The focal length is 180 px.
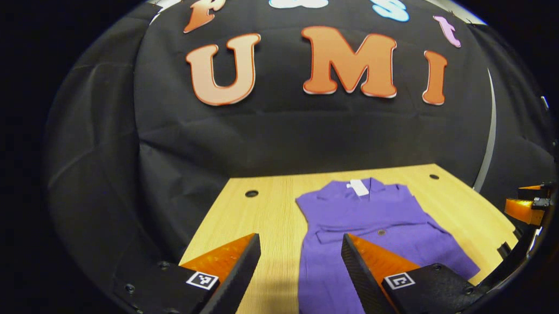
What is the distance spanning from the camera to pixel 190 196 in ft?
2.606

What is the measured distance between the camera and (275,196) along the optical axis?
25.83 inches

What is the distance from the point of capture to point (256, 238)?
0.435ft

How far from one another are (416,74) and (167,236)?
4.941 feet

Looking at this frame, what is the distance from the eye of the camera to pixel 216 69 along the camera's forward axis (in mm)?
567

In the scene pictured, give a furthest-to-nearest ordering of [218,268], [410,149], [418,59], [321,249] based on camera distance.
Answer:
[410,149] → [418,59] → [321,249] → [218,268]

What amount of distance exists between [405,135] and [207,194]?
1.041 meters

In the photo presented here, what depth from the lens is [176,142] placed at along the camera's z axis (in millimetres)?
714

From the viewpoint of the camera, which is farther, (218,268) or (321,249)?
(321,249)

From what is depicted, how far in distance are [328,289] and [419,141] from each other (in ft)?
2.743

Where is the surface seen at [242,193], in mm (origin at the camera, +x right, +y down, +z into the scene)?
(-157, 173, 697)

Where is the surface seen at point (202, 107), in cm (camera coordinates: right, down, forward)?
(-32.5, -23.5, 64.3)

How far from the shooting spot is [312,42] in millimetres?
483

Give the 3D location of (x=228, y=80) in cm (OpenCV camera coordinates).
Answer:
(-20.5, -33.8, 58.9)

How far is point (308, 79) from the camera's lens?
1.860 ft

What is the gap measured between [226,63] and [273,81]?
21.1 cm

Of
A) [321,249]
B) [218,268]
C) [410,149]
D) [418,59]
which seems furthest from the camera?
[410,149]

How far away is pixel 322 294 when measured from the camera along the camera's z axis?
233 mm

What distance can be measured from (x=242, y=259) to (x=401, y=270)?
0.103 metres

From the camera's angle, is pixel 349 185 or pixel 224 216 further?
pixel 349 185

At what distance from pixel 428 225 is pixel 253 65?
848mm

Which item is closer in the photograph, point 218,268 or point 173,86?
point 218,268

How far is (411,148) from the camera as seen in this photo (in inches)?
26.83
